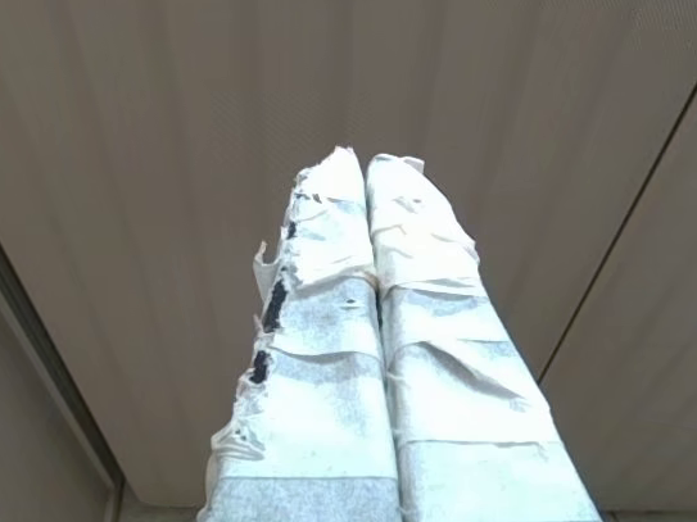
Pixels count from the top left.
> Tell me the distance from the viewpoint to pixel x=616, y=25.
0.411 m
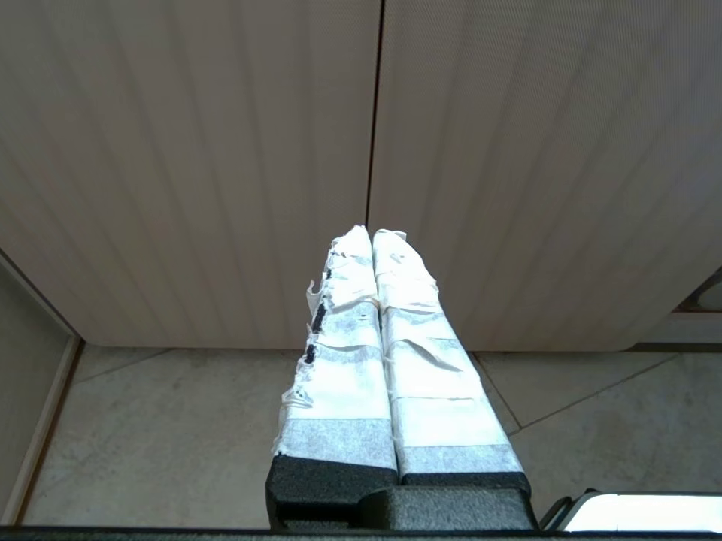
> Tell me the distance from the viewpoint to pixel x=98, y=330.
0.697 m
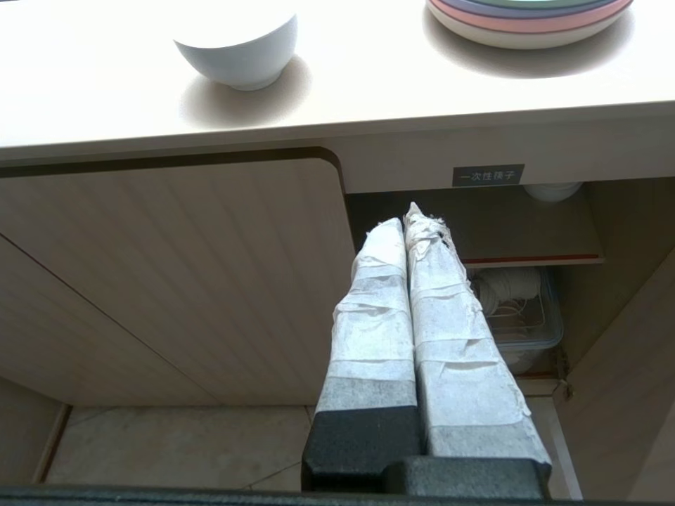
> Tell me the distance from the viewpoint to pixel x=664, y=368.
0.573 m
